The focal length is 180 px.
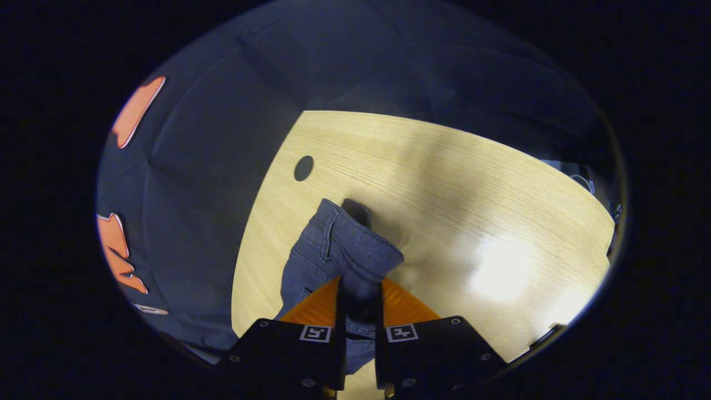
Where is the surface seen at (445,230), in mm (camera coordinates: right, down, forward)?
(90, 30, 162)

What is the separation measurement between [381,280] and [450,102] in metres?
0.679

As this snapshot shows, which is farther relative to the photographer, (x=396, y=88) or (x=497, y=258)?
(x=396, y=88)

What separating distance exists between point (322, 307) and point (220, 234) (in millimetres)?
369

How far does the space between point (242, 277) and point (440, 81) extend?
0.869m

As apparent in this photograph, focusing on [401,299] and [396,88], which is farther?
[396,88]

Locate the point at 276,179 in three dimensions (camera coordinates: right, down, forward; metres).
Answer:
(-0.171, -0.062, 0.351)

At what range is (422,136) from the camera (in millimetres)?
203

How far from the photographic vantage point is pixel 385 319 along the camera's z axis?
0.078 metres

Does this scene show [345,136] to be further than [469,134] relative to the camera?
Yes

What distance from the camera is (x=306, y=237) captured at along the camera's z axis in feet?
0.783

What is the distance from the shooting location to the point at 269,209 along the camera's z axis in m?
0.336

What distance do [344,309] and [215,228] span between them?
1.218ft

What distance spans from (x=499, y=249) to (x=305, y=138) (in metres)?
0.385

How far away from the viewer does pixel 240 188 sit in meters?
0.326

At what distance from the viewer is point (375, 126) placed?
0.813ft

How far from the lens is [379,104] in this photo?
45.0cm

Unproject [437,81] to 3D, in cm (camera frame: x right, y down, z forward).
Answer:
(26.0, -44.6, 38.6)

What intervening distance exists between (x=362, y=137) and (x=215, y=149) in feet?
0.877

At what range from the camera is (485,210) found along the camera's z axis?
143 mm

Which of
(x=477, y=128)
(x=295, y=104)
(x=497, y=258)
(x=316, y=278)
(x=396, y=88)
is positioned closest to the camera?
(x=497, y=258)

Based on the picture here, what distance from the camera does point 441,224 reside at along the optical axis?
166mm

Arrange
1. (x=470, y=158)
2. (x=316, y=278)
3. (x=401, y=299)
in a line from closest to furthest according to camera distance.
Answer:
(x=401, y=299) < (x=470, y=158) < (x=316, y=278)
